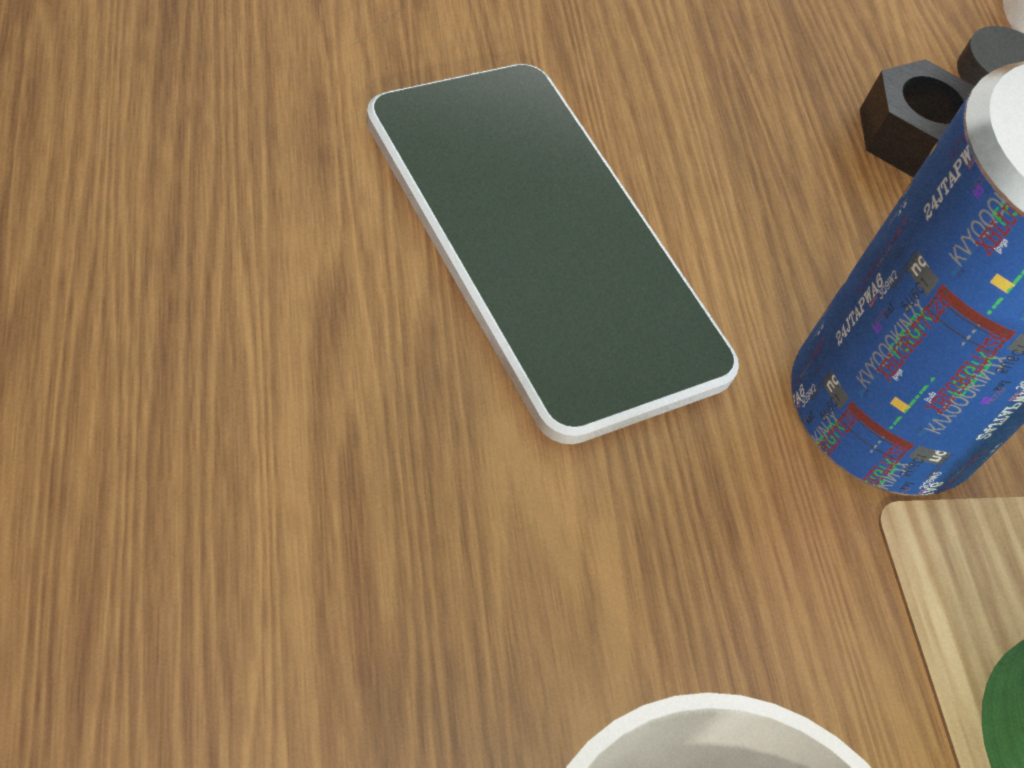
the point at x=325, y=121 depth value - 41.7cm.
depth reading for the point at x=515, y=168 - 41.0cm.
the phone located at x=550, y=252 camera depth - 39.2cm.
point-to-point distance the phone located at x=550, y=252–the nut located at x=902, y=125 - 14.9cm.
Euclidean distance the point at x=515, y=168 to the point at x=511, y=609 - 15.6cm.
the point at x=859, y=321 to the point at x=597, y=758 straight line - 16.0cm.
